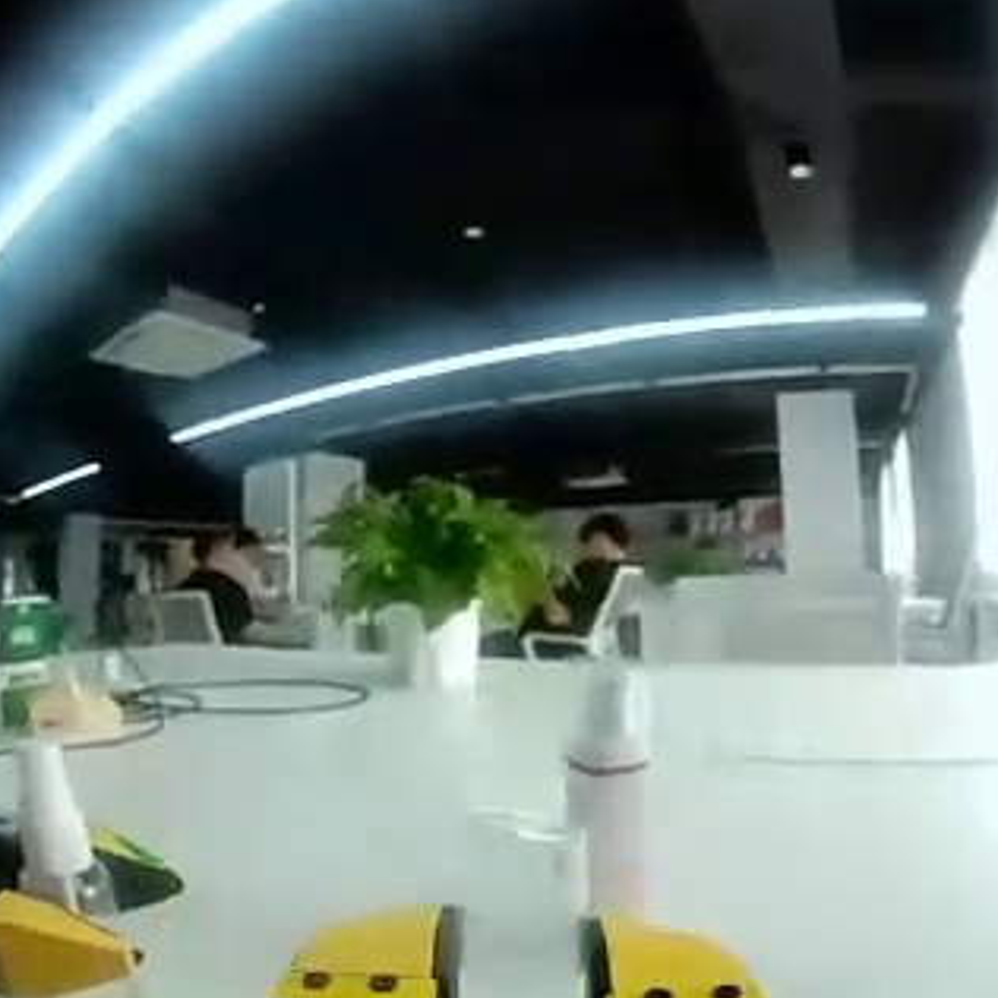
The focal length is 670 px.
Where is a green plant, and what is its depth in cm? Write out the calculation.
Location: (431, 544)
Opposite edges: (345, 565), (539, 537)
Size in the image = √((539 - 345)² + (565 - 537)²) = 196 px
Real size ≈ 28.6 cm
Depth = focal length × real size / size in the image = 670 × 28.6 / 196 = 97.8 cm
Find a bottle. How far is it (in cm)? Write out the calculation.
Location: (614, 740)
Opposite edges: (566, 787), (645, 787)
Size in the image = 645 - 566 = 79 px
Real size ≈ 3.1 cm
Depth = focal length × real size / size in the image = 670 × 3.1 / 79 = 26.3 cm
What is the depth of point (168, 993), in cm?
19.7
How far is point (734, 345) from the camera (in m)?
4.403
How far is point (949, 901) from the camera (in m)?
0.255
